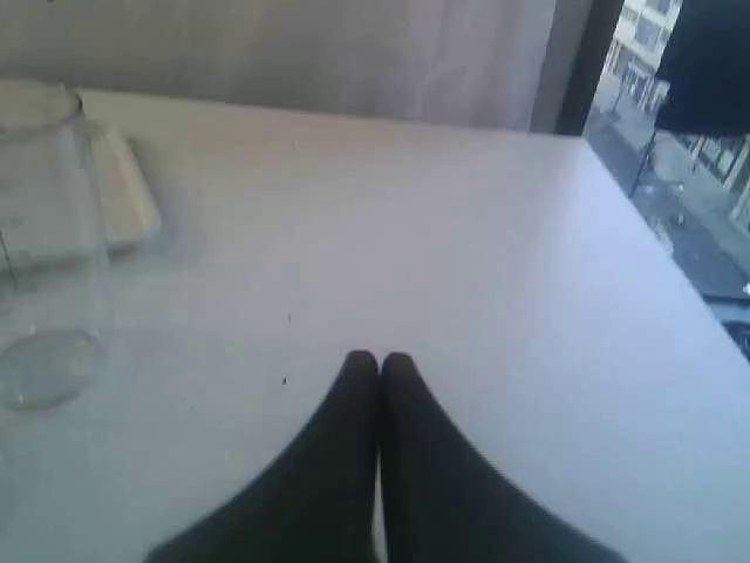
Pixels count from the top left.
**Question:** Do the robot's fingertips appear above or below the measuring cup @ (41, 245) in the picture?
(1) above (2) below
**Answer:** (2)

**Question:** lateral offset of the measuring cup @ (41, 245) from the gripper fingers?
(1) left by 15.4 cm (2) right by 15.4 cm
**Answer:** (1)

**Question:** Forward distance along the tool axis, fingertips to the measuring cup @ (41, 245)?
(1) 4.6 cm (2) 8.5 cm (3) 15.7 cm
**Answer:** (3)

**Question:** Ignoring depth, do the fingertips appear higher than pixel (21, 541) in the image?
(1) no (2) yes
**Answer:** (2)

